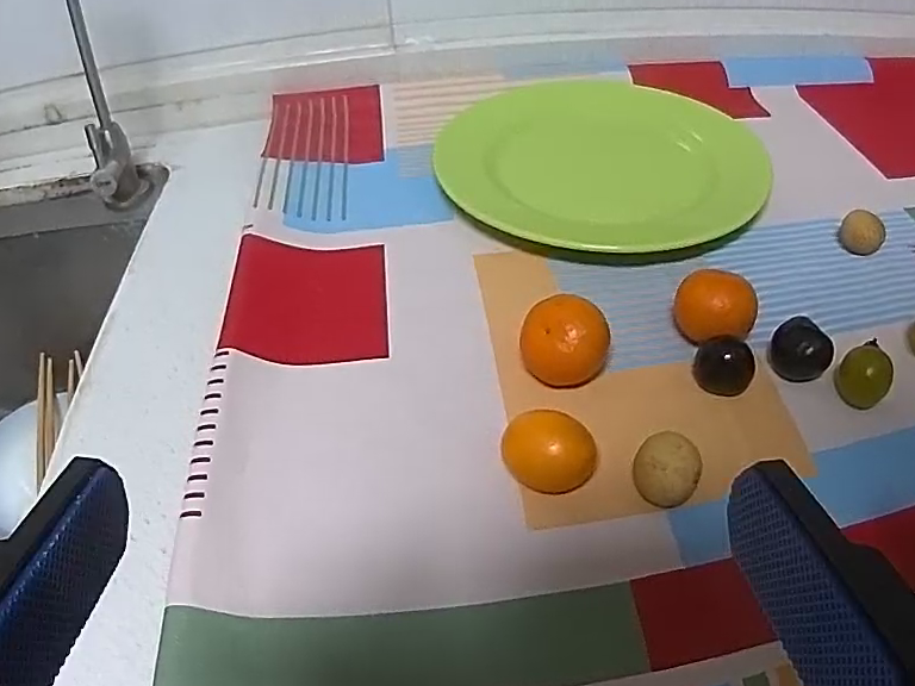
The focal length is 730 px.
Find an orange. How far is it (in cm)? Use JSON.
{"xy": [565, 332], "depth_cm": 30.9}
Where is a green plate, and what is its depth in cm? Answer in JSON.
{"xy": [591, 166], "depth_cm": 47.1}
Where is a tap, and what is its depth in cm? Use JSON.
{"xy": [122, 182], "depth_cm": 52.3}
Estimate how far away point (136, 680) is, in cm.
21.4
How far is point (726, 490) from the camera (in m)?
0.268
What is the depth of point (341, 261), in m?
0.414
